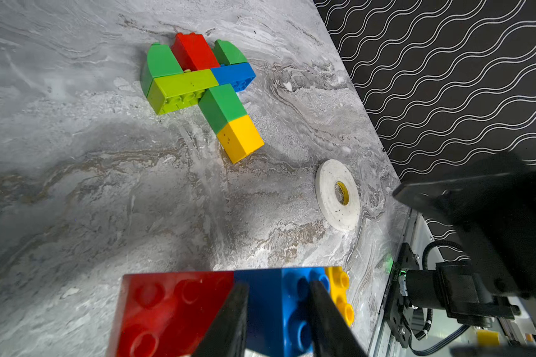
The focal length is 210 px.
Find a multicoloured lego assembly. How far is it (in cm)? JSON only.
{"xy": [189, 74], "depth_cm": 20.4}
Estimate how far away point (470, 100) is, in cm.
48.6
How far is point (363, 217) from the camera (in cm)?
40.6
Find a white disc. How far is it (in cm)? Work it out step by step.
Position in the image: (341, 214)
Endpoints: (330, 159), (344, 231)
Apparent size = √((344 − 330)² + (231 − 159)²) = 73 px
Actual size ≈ 11.7 cm
Depth = focal length × actual size / apparent size = 210 × 11.7 / 73 = 33.7 cm
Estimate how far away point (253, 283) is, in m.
0.094
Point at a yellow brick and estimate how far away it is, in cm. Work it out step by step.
Position in the image: (239, 137)
Endpoints: (223, 147), (256, 128)
Apparent size = √((256 − 223)² + (147 − 128)²) = 38 px
Actual size ≈ 4.2 cm
Depth = focal length × actual size / apparent size = 210 × 4.2 / 38 = 23.2 cm
